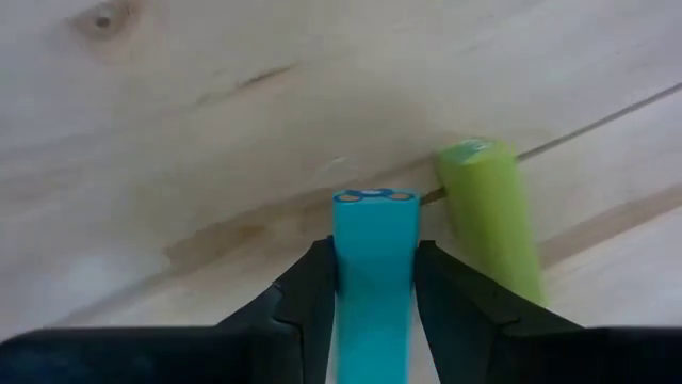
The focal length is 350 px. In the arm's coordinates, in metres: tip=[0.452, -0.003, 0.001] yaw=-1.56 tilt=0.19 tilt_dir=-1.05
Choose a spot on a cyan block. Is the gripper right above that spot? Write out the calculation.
Cyan block: at (372, 240)
Where the gripper would land: (375, 255)
Error right in the picture ≈ -0.004 m
Error up in the picture ≈ 0.010 m
Picture right, in the arm's axes = (cos(yaw), sin(yaw)) = (cos(-1.56), sin(-1.56)) = (0.011, -1.000)
Picture up, in the arm's axes = (-sin(yaw), cos(yaw)) = (1.000, 0.011)
Move = error right × picture right + error up × picture up = -0.004 × (0.011, -1.000) + 0.010 × (1.000, 0.011) = (0.010, 0.004) m
Target = tip + move = (0.452, -0.003) + (0.010, 0.004) = (0.462, 0.001) m
Length of the move = √(0.010² + 0.004²) = 0.011 m
Lined up (within 0.02 m)? 0.011 < 0.02, so yes
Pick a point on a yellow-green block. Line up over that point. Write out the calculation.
Yellow-green block: at (490, 213)
Where the gripper would land: (375, 255)
Error right in the picture ≈ 0.028 m
Error up in the picture ≈ 0.018 m
Picture right, in the arm's axes = (cos(yaw), sin(yaw)) = (cos(-1.56), sin(-1.56)) = (0.011, -1.000)
Picture up, in the arm's axes = (-sin(yaw), cos(yaw)) = (1.000, 0.011)
Move = error right × picture right + error up × picture up = 0.028 × (0.011, -1.000) + 0.018 × (1.000, 0.011) = (0.018, -0.028) m
Target = tip + move = (0.452, -0.003) + (0.018, -0.028) = (0.470, -0.031) m
Length of the move = √(0.018² + (-0.028)²) = 0.033 m
Lined up to begin with (within 0.02 m)? 0.033 ≥ 0.02, so no
